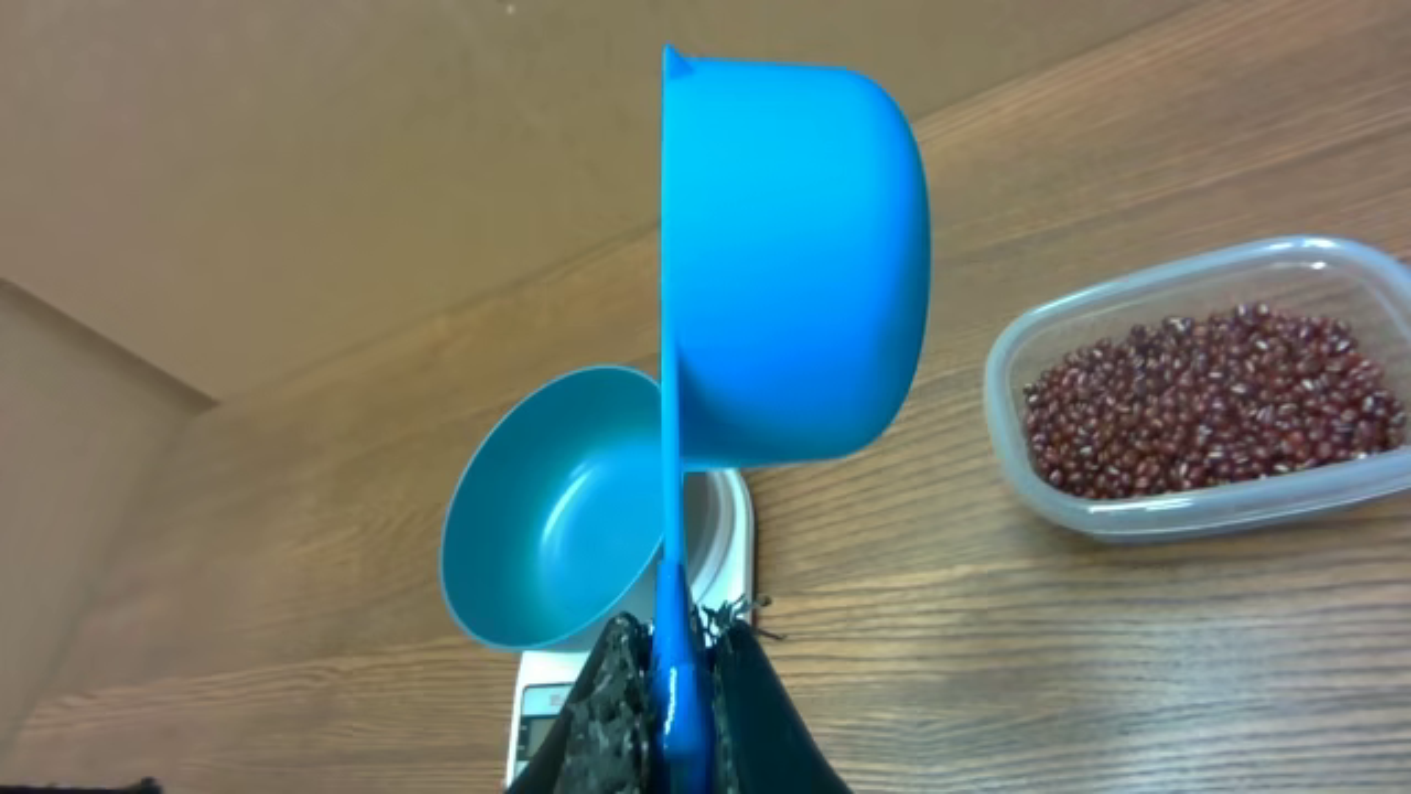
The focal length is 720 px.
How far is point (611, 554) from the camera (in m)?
0.440
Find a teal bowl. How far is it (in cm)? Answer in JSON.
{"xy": [552, 532], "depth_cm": 46.3}
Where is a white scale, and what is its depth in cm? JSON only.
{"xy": [717, 495], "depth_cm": 41.7}
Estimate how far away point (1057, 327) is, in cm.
34.1
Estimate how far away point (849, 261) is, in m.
0.103
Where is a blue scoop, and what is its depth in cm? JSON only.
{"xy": [796, 219], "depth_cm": 10.3}
